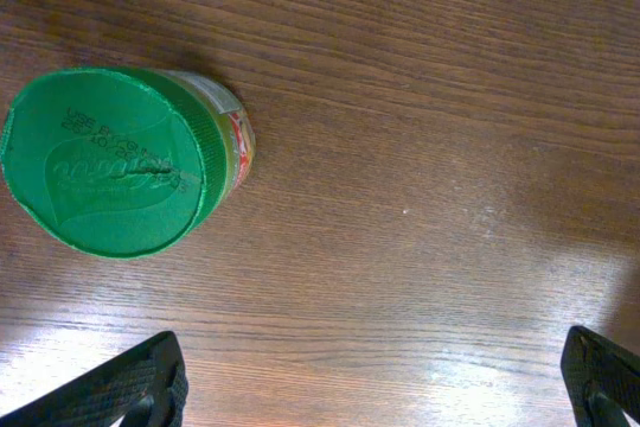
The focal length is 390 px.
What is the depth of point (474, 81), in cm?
21.0
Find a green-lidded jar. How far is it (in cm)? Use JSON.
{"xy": [126, 150], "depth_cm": 12.8}
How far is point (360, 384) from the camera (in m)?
0.267
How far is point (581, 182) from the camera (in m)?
0.233
